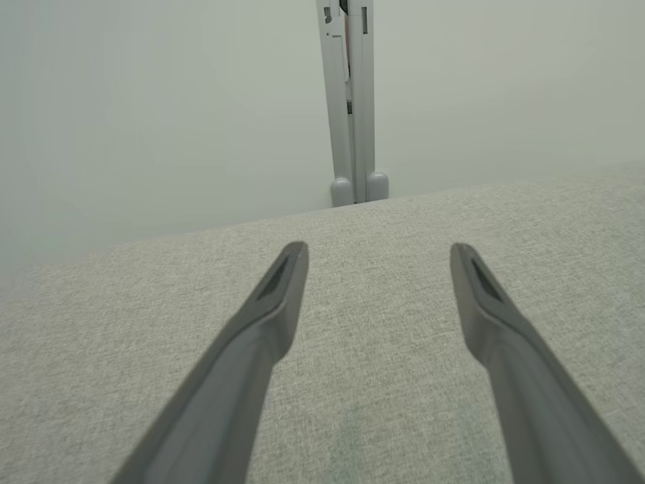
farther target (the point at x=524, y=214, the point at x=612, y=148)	The point at x=612, y=148
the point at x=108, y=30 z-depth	0.469 metres
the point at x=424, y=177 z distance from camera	0.663 metres
